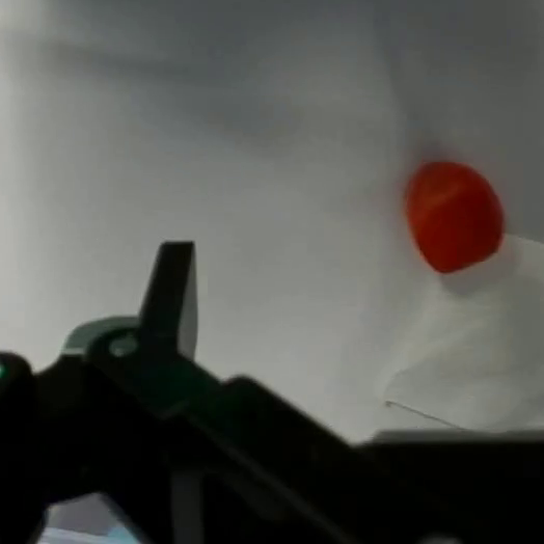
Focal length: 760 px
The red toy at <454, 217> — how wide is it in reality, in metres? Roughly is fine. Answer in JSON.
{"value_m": 0.05}
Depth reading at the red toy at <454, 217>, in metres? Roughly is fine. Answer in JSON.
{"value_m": 0.40}
